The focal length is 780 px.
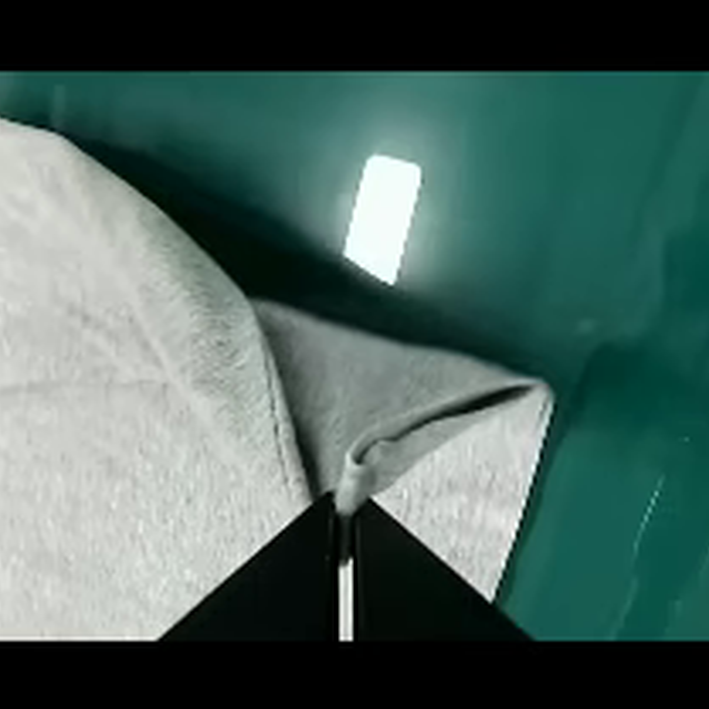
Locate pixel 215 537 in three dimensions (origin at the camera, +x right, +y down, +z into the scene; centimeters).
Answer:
(-7.1, 9.3, 38.8)

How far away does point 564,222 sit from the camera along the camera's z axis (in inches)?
12.61

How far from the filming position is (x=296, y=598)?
113 millimetres

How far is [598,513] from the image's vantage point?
1.091 ft

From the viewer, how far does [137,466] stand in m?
0.396

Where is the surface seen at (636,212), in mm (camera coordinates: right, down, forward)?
(108, -54, 311)

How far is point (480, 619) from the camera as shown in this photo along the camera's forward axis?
0.350 feet

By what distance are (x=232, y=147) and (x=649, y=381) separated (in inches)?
8.21

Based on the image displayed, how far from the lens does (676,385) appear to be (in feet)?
1.036

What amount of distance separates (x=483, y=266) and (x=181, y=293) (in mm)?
135

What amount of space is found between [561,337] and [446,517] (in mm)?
93

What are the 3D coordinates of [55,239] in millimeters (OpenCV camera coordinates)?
(-148, -57, 380)

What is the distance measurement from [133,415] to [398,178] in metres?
0.177

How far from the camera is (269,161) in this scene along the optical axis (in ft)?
1.170

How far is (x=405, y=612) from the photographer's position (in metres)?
0.109

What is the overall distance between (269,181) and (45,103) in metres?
0.130

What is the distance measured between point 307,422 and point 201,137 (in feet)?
0.467

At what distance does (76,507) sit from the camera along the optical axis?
41.4cm
